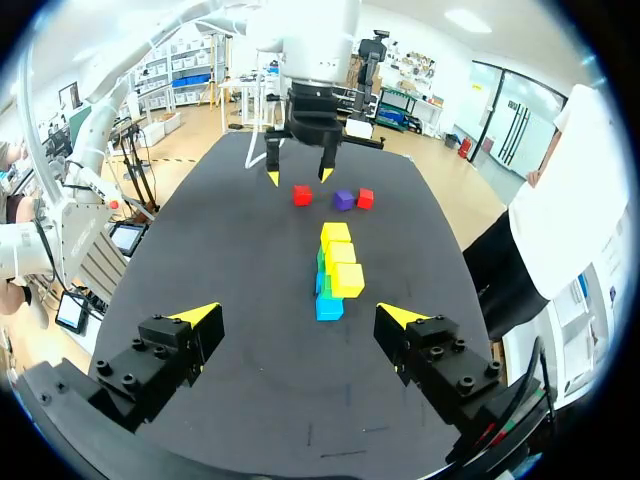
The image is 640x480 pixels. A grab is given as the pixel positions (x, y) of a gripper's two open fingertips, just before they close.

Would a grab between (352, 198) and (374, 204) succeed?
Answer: Yes

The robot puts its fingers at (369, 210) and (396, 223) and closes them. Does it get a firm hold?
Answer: No

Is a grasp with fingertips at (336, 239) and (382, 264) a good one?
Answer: No

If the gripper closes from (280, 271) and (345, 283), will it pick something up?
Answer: No

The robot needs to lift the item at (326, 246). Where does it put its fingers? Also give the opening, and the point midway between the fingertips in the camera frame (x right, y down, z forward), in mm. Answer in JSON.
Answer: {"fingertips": [[304, 258], [364, 265]], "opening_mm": 81, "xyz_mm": [37, 38, 272]}

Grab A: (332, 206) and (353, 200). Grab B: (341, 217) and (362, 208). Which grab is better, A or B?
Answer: A

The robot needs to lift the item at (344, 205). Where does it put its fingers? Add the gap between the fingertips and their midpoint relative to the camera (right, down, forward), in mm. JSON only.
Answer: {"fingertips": [[329, 196], [355, 210]], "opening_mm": 64, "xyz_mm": [74, -62, 436]}

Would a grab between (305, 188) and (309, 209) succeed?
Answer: Yes

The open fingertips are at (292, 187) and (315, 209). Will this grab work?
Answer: Yes

